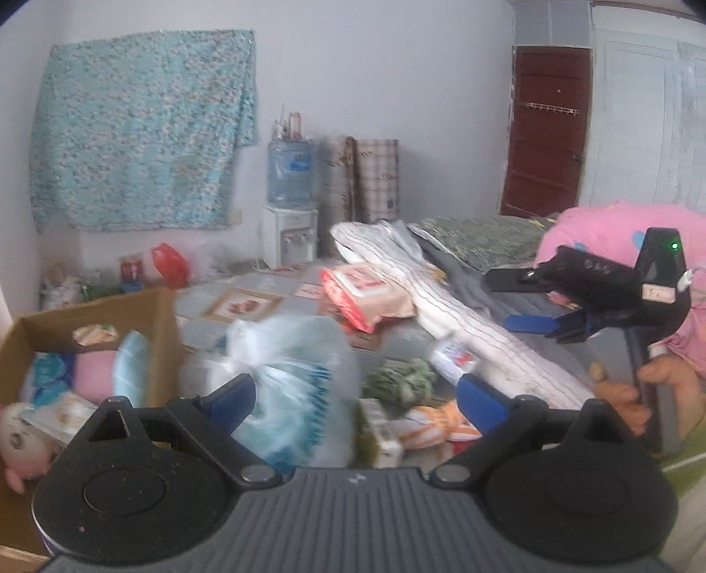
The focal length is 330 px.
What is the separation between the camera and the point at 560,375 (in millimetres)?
402

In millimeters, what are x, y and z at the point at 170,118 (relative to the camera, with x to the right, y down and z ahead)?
(-997, -977, 1385)

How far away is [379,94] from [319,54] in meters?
0.493

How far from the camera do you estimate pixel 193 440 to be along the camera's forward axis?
0.071m

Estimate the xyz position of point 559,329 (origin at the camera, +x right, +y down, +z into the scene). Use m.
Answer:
(0.197, 0.028, 0.276)

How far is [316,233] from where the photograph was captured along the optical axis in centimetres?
196.8

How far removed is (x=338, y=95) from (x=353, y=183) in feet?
1.929

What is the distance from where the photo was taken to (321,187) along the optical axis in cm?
191.8

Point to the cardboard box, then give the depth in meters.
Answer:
[88, 326], 0.381 meters

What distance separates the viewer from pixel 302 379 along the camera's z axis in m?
0.313

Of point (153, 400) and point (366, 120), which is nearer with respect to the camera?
point (153, 400)

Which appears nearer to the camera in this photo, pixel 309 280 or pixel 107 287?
pixel 309 280

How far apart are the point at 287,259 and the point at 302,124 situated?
0.822 metres

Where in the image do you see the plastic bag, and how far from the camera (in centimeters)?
(291,388), 29.5 centimeters

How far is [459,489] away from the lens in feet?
0.186

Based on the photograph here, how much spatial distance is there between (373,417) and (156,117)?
1.845 meters

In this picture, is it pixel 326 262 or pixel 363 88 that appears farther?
pixel 363 88

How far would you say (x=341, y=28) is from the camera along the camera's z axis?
1.563 m

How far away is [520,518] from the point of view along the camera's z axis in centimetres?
4.4
